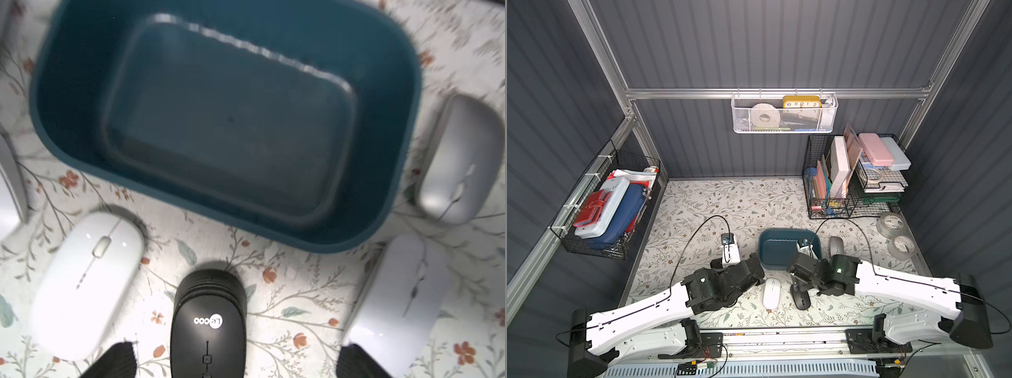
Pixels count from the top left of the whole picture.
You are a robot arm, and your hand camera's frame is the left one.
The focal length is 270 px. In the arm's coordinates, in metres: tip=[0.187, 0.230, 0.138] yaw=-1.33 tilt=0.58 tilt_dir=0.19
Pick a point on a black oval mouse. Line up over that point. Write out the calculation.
Black oval mouse: at (208, 335)
Going straight down, the gripper lands at: (236, 298)
Gap right in the picture ≈ -0.019 m
Gap up in the picture ≈ -0.021 m
Picture right, in the arm's axes = (cos(yaw), sin(yaw)) = (cos(-1.33), sin(-1.33)) = (0.238, -0.971)
Picture up, in the arm's axes = (-sin(yaw), cos(yaw)) = (0.971, 0.238)
Move = gap right × picture right + gap up × picture up = -0.019 × (0.238, -0.971) + (-0.021) × (0.971, 0.238) = (-0.025, 0.013) m
New position = tip + move = (0.187, 0.230) + (-0.025, 0.013) = (0.162, 0.243) m
Distance to move = √((-0.025)² + 0.013²) = 0.028 m
Already lined up (within 0.02 m)? 0.028 ≥ 0.02, so no
